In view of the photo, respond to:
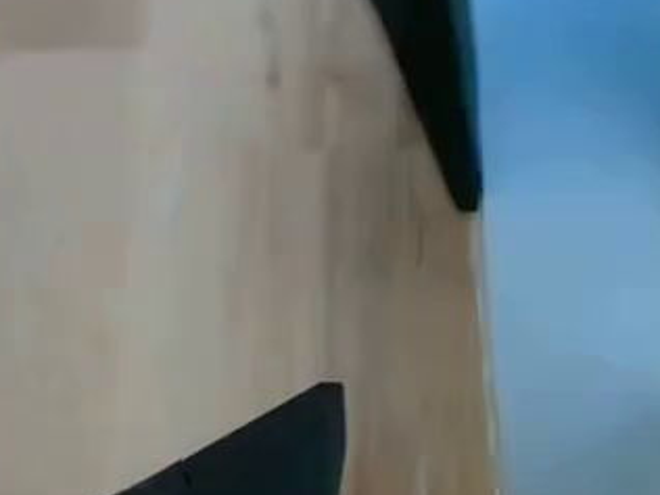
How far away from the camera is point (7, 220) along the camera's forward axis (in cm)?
19.4

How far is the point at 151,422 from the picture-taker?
17.1 cm

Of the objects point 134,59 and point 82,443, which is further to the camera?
point 134,59

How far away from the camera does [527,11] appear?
0.132 m

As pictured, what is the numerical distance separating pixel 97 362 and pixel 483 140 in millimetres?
111

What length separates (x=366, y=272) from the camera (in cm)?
17.3

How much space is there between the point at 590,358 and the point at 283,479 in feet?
0.198

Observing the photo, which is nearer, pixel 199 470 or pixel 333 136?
pixel 199 470

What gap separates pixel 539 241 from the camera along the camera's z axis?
11.9 cm

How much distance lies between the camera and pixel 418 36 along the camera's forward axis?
106 mm

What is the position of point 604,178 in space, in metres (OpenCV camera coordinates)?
(0.050, -0.013, 0.119)

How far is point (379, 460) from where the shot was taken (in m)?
0.158

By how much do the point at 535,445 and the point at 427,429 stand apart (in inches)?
1.96

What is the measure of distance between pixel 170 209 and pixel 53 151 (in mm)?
37

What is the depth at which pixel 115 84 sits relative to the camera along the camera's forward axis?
7.94 inches

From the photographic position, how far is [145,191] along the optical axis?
190mm

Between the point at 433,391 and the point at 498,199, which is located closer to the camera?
the point at 498,199

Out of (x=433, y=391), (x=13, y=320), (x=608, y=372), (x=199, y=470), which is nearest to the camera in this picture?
(x=199, y=470)

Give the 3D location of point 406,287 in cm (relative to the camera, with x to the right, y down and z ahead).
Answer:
(2.0, 1.0, 17.0)

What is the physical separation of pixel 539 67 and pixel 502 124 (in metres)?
0.014

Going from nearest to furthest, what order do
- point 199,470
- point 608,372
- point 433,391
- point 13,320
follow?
1. point 199,470
2. point 608,372
3. point 433,391
4. point 13,320

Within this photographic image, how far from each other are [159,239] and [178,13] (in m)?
0.067

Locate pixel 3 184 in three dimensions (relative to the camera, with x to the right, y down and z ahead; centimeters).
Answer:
(-8.4, -1.6, 19.7)
